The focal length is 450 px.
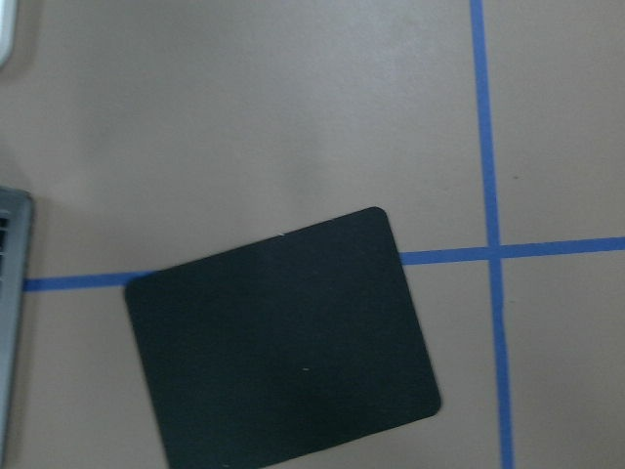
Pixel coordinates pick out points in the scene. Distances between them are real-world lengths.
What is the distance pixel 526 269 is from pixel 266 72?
0.776 feet

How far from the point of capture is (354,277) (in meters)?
0.32

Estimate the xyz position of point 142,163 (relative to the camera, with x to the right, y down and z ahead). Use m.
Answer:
(-0.120, -0.049, 0.316)

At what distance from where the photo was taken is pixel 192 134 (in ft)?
1.05

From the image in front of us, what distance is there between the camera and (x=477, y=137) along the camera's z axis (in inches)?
12.96

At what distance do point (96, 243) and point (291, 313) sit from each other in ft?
0.47

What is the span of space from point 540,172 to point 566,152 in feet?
0.08

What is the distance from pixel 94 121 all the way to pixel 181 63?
0.241 feet

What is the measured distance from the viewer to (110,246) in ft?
1.03

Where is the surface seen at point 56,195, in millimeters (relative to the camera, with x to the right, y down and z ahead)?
(-178, -26, 312)

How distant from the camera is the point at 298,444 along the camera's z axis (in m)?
0.32

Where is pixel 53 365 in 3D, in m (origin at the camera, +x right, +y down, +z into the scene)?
(-0.178, 0.091, 0.308)

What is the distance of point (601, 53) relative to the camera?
336 mm

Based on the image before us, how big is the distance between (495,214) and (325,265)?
13.0 cm

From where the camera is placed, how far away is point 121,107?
317 mm

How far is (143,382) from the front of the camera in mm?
311

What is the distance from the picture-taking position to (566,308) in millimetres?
329

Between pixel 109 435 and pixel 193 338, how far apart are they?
3.43 inches
